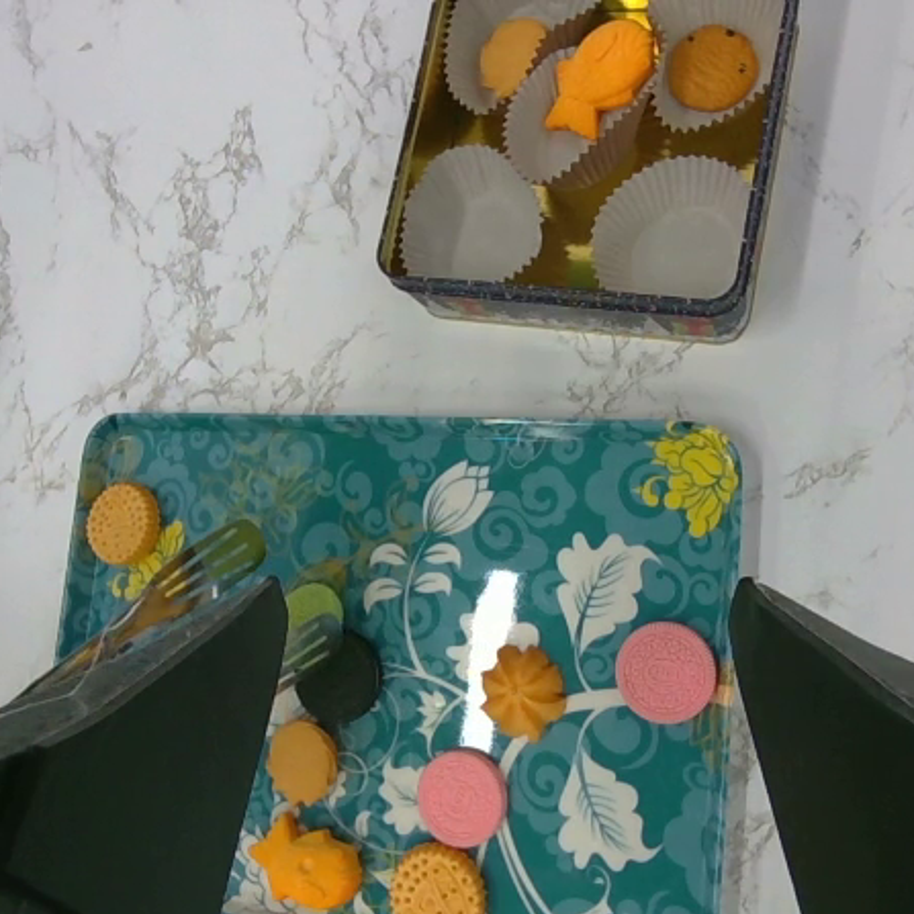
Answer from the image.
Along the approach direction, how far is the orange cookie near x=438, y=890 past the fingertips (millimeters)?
18 mm.

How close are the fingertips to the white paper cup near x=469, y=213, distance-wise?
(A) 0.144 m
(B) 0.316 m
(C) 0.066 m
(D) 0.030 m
B

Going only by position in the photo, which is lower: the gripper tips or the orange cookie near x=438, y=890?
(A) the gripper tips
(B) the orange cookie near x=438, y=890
B

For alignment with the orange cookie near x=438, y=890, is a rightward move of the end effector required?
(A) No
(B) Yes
A

